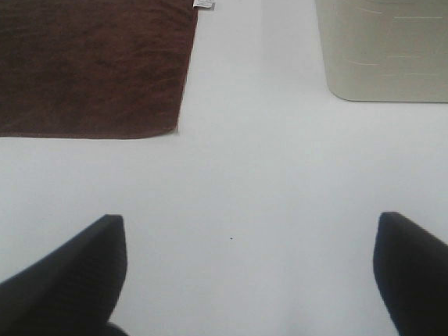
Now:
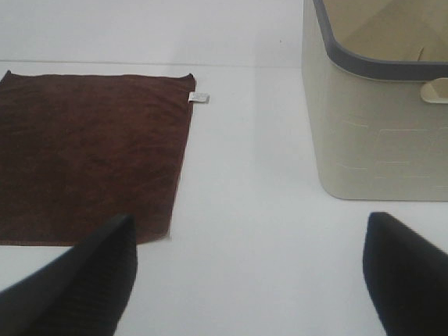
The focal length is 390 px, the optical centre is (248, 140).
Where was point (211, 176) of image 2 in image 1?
[218, 79]
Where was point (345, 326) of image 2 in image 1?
[347, 209]
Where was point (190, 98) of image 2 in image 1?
[195, 4]
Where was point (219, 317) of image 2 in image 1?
[227, 201]
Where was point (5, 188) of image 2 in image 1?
[12, 86]
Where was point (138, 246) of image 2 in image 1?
[147, 140]
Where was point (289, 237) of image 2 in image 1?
[295, 134]
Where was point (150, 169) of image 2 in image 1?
[156, 71]
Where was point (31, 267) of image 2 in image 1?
[44, 157]
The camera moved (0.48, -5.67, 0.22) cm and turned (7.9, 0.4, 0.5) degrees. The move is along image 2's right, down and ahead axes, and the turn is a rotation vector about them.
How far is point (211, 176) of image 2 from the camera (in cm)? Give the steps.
In image 1: (218, 79)
Lens distortion: small
Corrected for the turn = (218, 79) rotated by (-7.9, -0.4, -0.5) degrees = (215, 134)
Parallax in y = 134 - 176 = -42 px
Pixels from centre = 134 - 140 = -6 px
Depth = (focal length * move down - pixels from centre * move ahead) / parallax = (390 * (-5.67) - (-6) * 0.22) / (-42) = (-2211.3 - (-1.32)) / (-42) = -2209.98 / (-42) = 52.6 cm
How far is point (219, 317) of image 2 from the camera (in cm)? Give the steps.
In image 1: (227, 201)
Lens distortion: small
Corrected for the turn = (227, 201) rotated by (-7.9, -0.4, -0.5) degrees = (224, 258)
Parallax in y = 258 - 317 = -59 px
Pixels from centre = 258 - 140 = 118 px
Depth = (focal length * move down - pixels from centre * move ahead) / parallax = (390 * (-5.67) - 118 * 0.22) / (-59) = (-2211.3 - 25.96) / (-59) = -2237.26 / (-59) = 37.9 cm
